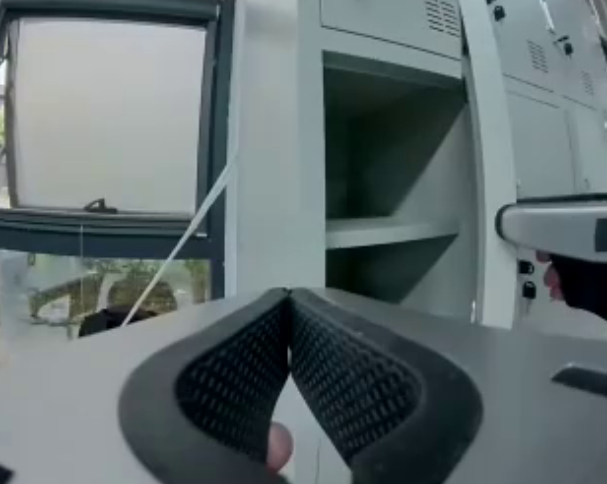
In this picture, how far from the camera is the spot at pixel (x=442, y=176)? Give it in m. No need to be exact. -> 0.47 m.
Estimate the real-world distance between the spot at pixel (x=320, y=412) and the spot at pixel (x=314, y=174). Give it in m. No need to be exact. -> 0.22 m.
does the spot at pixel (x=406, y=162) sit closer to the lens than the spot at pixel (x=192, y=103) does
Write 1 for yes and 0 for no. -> 1
